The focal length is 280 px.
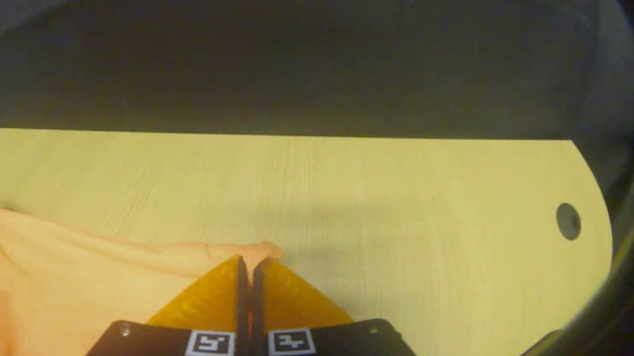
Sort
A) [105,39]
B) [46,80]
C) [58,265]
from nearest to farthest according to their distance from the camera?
[58,265] < [105,39] < [46,80]

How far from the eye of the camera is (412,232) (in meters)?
0.249

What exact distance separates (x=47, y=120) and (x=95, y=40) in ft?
0.764

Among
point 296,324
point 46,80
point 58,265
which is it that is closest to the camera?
point 296,324

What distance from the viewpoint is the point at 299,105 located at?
11.67 inches

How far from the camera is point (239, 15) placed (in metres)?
0.212

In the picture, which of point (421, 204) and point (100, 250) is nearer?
point (100, 250)

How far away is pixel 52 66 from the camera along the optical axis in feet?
0.694

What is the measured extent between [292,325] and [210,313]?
0.099ft

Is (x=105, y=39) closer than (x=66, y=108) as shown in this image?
Yes

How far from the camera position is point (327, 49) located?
0.809 ft

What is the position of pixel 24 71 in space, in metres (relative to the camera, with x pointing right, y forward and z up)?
(-0.447, 0.201, 0.176)

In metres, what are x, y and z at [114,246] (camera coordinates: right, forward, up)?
(-0.176, 0.191, -0.080)

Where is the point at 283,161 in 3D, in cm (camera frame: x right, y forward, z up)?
(-3.8, 30.8, 2.1)

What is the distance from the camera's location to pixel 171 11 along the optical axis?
0.648 ft

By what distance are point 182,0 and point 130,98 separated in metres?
0.163

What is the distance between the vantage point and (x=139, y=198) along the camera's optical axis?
0.255 metres

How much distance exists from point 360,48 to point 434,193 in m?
0.189

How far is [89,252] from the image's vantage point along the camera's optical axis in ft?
0.595

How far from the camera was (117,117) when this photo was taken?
0.293 m

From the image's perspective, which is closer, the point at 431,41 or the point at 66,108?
the point at 431,41

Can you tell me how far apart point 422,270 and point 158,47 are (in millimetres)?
369

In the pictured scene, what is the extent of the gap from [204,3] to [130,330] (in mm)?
290
